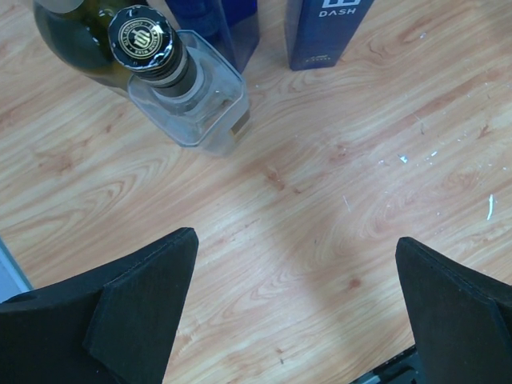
How far are the gripper fingertips from the black cap @ column 184, row 89? -> 4.4in
